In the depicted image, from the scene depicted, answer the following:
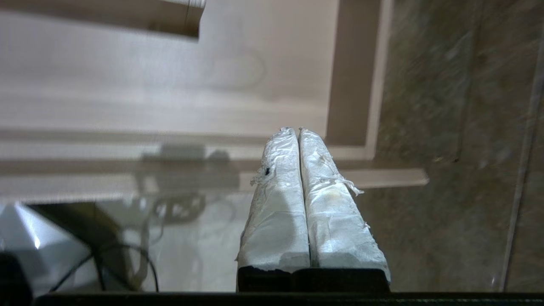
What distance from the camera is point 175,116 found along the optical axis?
437 mm

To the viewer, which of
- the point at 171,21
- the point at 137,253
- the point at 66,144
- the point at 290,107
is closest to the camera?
the point at 66,144

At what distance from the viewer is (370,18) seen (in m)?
0.422

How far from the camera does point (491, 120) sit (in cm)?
37.1

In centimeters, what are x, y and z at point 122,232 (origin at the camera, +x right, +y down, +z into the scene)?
(-36.5, 19.2, 66.5)

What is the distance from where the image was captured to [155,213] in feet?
2.237

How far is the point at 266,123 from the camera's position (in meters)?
0.488

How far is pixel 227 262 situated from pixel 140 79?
0.553m

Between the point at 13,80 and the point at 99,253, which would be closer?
the point at 13,80

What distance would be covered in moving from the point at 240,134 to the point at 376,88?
231 mm

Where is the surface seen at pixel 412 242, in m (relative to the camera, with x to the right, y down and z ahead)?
(0.254, 0.161, 0.497)

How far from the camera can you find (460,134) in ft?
1.351

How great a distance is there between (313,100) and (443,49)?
0.734ft

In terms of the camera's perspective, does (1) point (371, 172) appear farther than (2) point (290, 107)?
No

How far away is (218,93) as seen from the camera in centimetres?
45.3

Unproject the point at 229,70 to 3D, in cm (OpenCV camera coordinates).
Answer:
(-7.1, -13.6, 45.4)

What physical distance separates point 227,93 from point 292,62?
0.129 m

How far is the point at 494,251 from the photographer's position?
1.193 feet

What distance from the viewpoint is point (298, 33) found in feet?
1.586

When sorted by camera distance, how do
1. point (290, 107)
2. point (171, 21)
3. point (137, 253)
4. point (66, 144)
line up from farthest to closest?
point (137, 253) > point (290, 107) > point (171, 21) > point (66, 144)

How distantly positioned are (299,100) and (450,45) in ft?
0.833

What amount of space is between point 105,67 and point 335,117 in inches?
14.90

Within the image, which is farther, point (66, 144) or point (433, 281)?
point (433, 281)
